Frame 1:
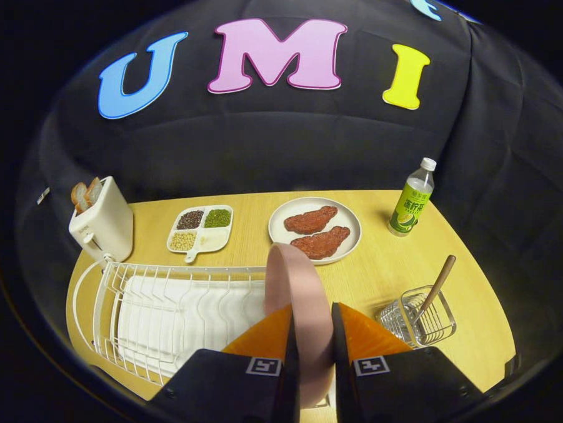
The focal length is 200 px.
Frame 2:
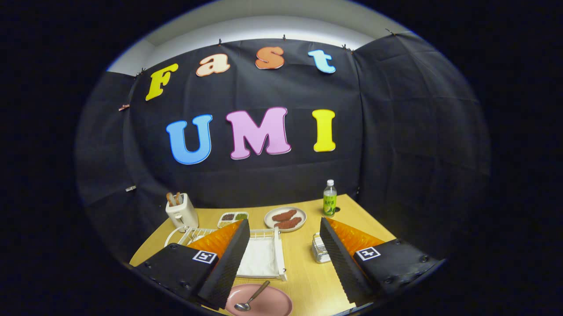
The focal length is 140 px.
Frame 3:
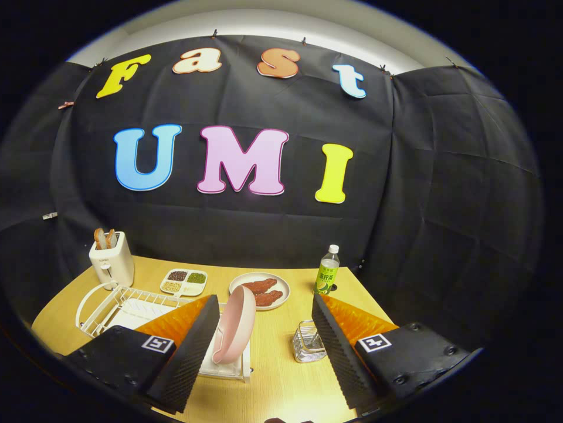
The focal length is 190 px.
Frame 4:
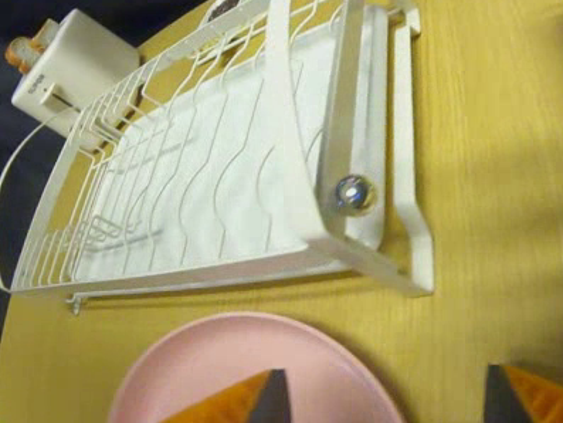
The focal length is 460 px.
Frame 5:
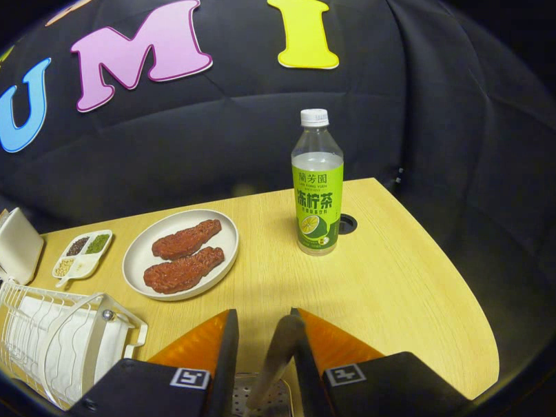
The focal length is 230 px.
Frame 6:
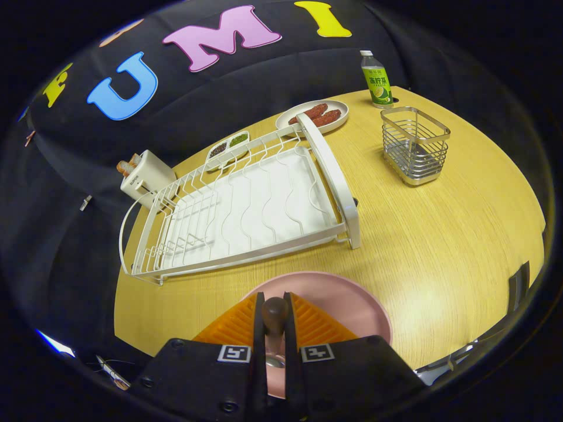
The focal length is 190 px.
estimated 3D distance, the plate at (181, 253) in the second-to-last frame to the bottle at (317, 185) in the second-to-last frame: 235 mm
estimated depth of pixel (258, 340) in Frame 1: 88 mm
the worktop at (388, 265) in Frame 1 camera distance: 342 mm
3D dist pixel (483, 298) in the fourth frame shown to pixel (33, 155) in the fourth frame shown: 1052 mm
